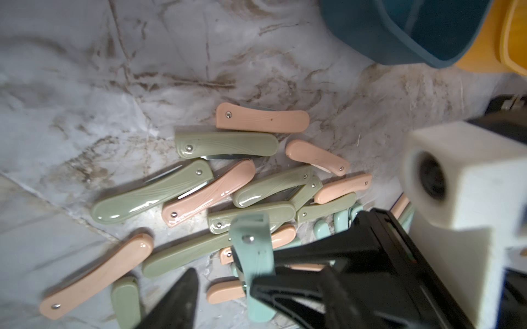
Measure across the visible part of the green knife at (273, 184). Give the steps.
Actual size: about 9.8 cm
Edge pixels: (232, 200), (312, 170)
Size in the image = sqrt((312 - 232)^2 + (200 - 170)^2) = 85 px
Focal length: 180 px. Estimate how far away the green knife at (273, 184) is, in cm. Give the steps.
Distance from the camera = focal length * actual size / size in the image = 180 * 9.8 / 85 = 20.8 cm
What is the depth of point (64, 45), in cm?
11.9
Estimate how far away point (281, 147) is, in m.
0.205
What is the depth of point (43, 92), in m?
0.122
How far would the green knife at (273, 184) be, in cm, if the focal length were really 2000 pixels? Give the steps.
Distance from the camera = focal length * actual size / size in the image = 2000 * 9.8 / 85 = 230.6 cm
